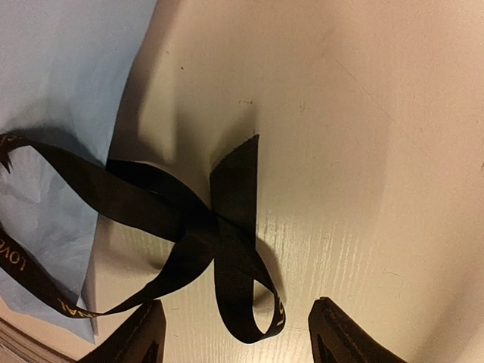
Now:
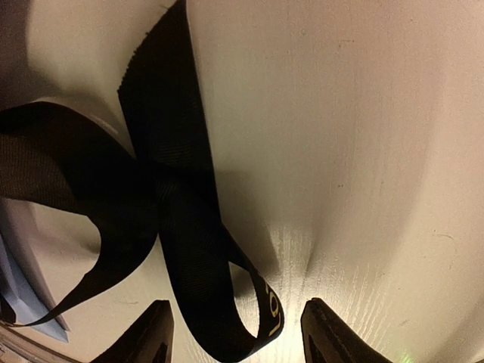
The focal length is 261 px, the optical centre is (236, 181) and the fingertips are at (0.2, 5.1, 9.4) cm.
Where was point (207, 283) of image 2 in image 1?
[238, 293]
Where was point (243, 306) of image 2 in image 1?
[256, 314]
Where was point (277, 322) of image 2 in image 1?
[282, 319]
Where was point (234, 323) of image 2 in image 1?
[251, 320]
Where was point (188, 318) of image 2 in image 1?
[222, 311]
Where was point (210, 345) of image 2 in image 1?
[235, 331]
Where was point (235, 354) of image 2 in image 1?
[250, 339]
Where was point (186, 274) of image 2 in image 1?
[226, 287]
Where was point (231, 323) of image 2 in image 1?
[248, 319]
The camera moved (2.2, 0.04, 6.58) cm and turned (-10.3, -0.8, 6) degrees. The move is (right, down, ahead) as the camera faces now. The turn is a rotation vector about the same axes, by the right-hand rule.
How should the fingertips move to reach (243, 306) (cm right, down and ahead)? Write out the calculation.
Same point in image 1: (256, 314)
Lens distortion: too large to triangulate
Depth by eye ≈ 11.3 cm
Right of the camera ≈ 0.3 cm
Down from the camera ≈ 5.8 cm
Offset = (right, down, depth) - fingertips = (0.3, 5.8, 11.3) - (0.2, 5.1, 9.4) = (0.1, 0.7, 1.9) cm
Between the fingers? maybe
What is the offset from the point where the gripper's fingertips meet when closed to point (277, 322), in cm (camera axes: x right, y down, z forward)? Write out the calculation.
Same point in image 1: (282, 319)
Lens distortion: too large to triangulate
Depth by eye ≈ 9.1 cm
Right of the camera ≈ 1.6 cm
Down from the camera ≈ 5.5 cm
Offset = (right, down, depth) - fingertips = (1.6, 5.5, 9.1) - (0.2, 5.1, 9.4) = (1.4, 0.4, -0.3) cm
Between the fingers? yes
